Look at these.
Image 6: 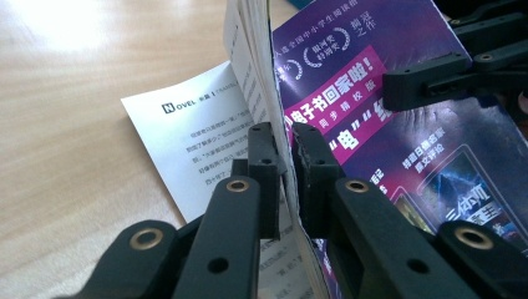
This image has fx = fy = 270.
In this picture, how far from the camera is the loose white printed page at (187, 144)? 0.153m
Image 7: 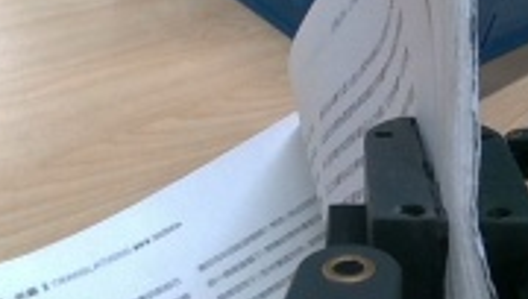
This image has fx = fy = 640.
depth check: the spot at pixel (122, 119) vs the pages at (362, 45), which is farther The spot at pixel (122, 119)
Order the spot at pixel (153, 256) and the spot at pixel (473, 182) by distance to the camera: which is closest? The spot at pixel (473, 182)
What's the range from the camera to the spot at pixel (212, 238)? 0.251m
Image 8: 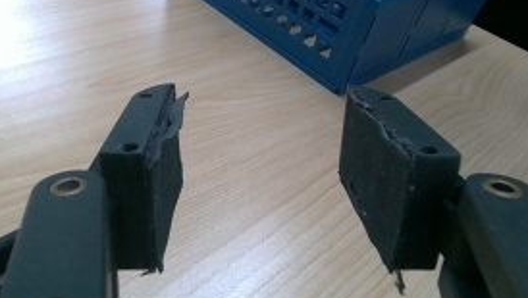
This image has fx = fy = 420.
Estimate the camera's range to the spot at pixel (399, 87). 0.389m
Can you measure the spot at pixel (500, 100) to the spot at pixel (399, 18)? 0.146m
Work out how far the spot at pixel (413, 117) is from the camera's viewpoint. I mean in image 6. 0.159m
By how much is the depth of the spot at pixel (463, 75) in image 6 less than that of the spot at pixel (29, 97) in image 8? 0.132m
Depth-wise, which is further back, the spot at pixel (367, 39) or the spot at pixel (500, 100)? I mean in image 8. The spot at pixel (500, 100)
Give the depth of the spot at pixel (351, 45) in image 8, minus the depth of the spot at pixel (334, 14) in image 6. 0.177m
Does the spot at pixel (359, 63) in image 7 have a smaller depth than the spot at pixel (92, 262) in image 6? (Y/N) N
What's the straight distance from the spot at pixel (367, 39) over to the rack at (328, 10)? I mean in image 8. 0.039m
